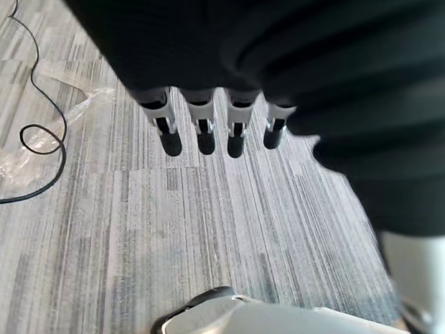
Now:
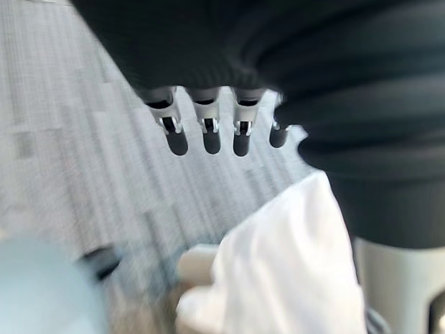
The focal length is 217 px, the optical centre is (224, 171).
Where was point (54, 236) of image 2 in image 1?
[188, 263]
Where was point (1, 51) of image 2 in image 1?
hidden
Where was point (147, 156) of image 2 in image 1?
[264, 196]
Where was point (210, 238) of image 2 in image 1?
[328, 296]
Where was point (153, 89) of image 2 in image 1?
on the gripper
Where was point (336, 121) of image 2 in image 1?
on the gripper
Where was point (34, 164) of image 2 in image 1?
[177, 196]
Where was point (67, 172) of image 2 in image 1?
[201, 205]
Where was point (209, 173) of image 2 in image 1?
[325, 221]
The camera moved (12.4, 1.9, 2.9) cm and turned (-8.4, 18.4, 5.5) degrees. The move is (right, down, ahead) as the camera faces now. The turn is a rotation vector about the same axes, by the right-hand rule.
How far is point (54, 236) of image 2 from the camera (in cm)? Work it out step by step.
In image 1: (188, 263)
Lens distortion: small
Without the rotation = (188, 263) rotated by (8.4, -18.4, -5.5) degrees = (122, 241)
Parallax in x = 122 − 54 = 68 px
Pixels from centre = 122 − 224 = -102 px
Depth = (focal length × move right − pixels from centre × move ahead) ÷ parallax = (217 × 12.4 − (-102) × 2.9) ÷ 68 = (2690.8 − (-295.8)) ÷ 68 = 2986.6 ÷ 68 = 43.9 cm
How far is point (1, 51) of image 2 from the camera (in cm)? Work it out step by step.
In image 1: hidden, so can't triangulate
Depth ≈ 53.3 cm
